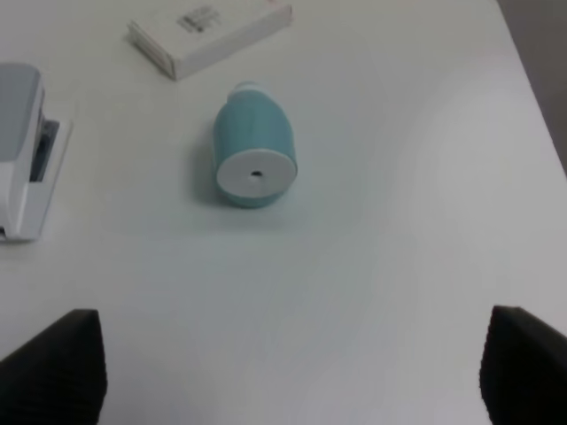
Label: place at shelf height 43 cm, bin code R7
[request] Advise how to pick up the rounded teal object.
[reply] Grip it gently by its sides.
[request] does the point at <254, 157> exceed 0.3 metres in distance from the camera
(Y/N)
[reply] Y
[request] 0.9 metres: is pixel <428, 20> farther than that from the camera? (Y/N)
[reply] N
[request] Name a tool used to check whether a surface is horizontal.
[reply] A spirit level.
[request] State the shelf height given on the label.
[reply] The shelf height on the label is 43 cm.
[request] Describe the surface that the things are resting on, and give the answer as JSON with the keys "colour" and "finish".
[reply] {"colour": "pale grey-white", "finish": "smooth"}
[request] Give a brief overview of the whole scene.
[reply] A rounded teal object with a pale end lies on a smooth, pale surface, with a white box-like item behind it. Part of a grey and white device shows at the left edge. Two dark gripper fingers reach in from the lower corners.
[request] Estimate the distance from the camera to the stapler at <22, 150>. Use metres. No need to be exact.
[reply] It's 0.38 metres away.
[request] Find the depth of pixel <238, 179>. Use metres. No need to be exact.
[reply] 0.39 metres from the camera.
